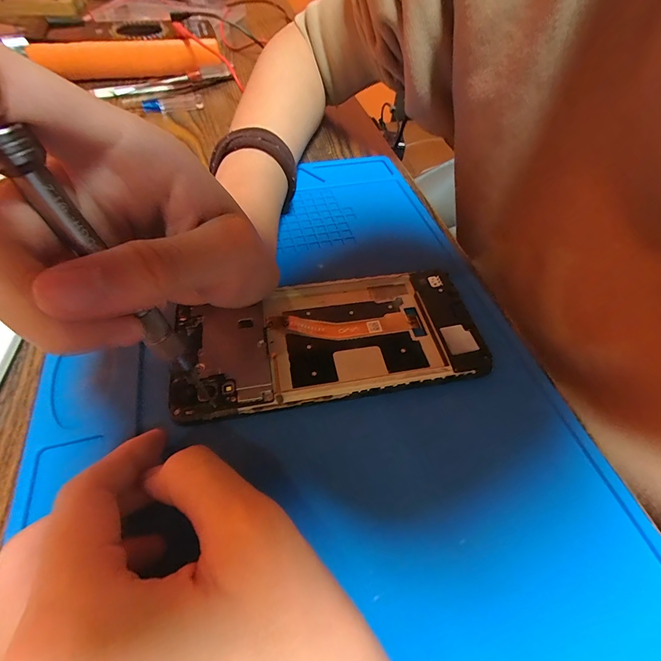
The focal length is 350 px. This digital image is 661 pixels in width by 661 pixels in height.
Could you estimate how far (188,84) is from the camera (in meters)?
0.363

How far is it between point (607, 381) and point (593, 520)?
0.407ft

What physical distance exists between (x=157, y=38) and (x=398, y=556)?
0.490m

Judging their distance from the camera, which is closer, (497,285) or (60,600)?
(60,600)

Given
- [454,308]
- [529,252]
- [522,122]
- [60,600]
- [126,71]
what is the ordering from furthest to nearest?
[126,71] > [529,252] > [522,122] > [454,308] > [60,600]

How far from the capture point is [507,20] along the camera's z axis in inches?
7.79

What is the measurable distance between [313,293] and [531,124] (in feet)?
0.599

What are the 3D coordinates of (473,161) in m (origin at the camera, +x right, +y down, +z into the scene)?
(0.108, -0.127, 0.264)

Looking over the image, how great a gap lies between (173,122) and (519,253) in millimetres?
320

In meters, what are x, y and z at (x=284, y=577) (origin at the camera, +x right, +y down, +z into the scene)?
(-0.011, 0.059, 0.083)

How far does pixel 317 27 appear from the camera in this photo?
0.879 feet

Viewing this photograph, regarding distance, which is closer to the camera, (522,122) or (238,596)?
(238,596)

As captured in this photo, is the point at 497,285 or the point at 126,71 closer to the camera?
the point at 497,285

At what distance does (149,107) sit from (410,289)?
30.8cm

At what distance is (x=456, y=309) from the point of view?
0.186 metres

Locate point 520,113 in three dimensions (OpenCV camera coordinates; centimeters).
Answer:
(12.1, -13.9, 22.4)

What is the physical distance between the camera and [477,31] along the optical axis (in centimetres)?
20.5

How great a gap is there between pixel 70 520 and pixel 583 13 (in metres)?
0.307

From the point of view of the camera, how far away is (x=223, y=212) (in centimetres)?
12.2

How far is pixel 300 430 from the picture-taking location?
0.153 m

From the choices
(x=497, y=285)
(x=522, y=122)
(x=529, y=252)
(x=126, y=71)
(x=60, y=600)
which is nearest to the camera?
(x=60, y=600)

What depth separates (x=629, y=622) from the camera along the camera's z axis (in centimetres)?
12.0

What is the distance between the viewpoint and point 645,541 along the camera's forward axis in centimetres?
13.6
